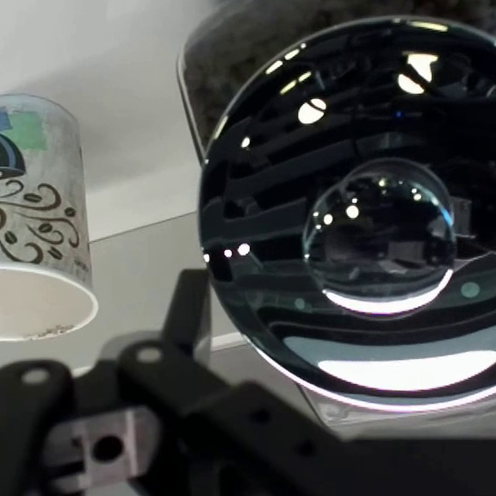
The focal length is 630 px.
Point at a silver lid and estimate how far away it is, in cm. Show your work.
Pixel: (406, 213)
Edge pixels: (345, 24), (462, 396)
Size in pixels = sqrt((462 - 345)^2 + (396 - 24)^2) = 390 px
Real size ≈ 11.9 cm
Depth = focal length * real size / size in pixels = 630 * 11.9 / 390 = 19.2 cm
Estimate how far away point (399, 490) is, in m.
0.074
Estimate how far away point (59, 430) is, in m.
0.103
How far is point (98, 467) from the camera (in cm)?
11.5
